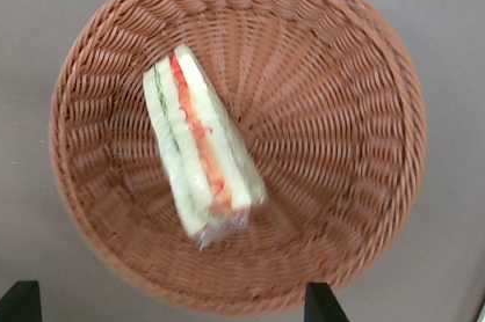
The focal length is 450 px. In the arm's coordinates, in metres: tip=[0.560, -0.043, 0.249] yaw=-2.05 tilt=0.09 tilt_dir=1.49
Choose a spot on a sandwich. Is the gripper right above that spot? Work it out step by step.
Sandwich: at (197, 149)
Going straight down, the gripper lands at: (206, 185)
Gap right in the image ≈ -0.008 m
Gap up in the image ≈ 0.020 m
Image right, in the arm's axes = (cos(yaw), sin(yaw)) = (cos(-2.05), sin(-2.05)) = (-0.461, -0.887)
Image up, in the arm's axes = (-sin(yaw), cos(yaw)) = (0.887, -0.461)
Move = gap right × image right + gap up × image up = -0.008 × (-0.461, -0.887) + 0.020 × (0.887, -0.461) = (0.021, -0.002) m
Goal = tip + move = (0.560, -0.043) + (0.021, -0.002) = (0.581, -0.045) m
Length of the move = √(0.021² + (-0.002)²) = 0.021 m
Lined up (within 0.02 m)? 0.021 ≥ 0.02, so no
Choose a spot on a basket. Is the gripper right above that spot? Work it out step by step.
Basket: at (346, 81)
Going straight down, the gripper lands at: (206, 185)
Gap right in the image ≈ 0.109 m
Gap up in the image ≈ 0.060 m
Image right, in the arm's axes = (cos(yaw), sin(yaw)) = (cos(-2.05), sin(-2.05)) = (-0.461, -0.887)
Image up, in the arm's axes = (-sin(yaw), cos(yaw)) = (0.887, -0.461)
Move = gap right × image right + gap up × image up = 0.109 × (-0.461, -0.887) + 0.060 × (0.887, -0.461) = (0.003, -0.124) m
Goal = tip + move = (0.560, -0.043) + (0.003, -0.124) = (0.563, -0.167) m
Length of the move = √(0.003² + (-0.124)²) = 0.124 m
Lined up (within 0.02 m)? 0.124 ≥ 0.02, so no
